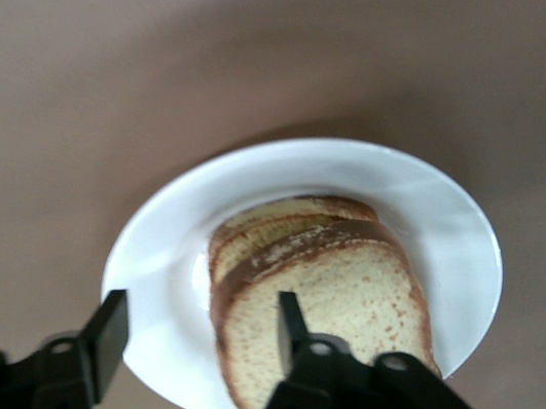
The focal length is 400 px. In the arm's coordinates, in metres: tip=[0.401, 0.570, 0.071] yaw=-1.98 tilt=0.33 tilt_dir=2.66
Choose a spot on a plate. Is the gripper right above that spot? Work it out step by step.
Plate: at (158, 248)
Spot straight below the gripper: (214, 216)
Error right in the picture ≈ -0.033 m
Error up in the picture ≈ -0.015 m
Picture right, in the arm's axes = (cos(yaw), sin(yaw)) = (cos(-1.98), sin(-1.98)) = (-0.398, -0.917)
Picture up, in the arm's axes = (-sin(yaw), cos(yaw)) = (0.917, -0.398)
Move = error right · picture right + error up · picture up = -0.033 · (-0.398, -0.917) + (-0.015) · (0.917, -0.398) = (-0.001, 0.036) m
New position = tip + move = (0.401, 0.570) + (-0.001, 0.036) = (0.400, 0.606) m
Length of the move = √((-0.001)² + 0.036²) = 0.036 m
Lined up (within 0.02 m)? 0.036 ≥ 0.02, so no
